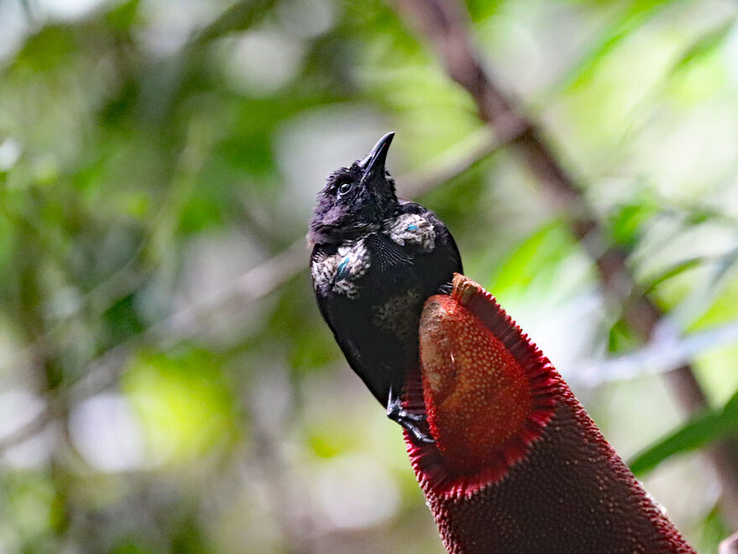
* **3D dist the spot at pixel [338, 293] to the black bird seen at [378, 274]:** 1.3 centimeters
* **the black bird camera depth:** 36.5 centimeters
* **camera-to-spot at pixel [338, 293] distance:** 36.9 centimeters
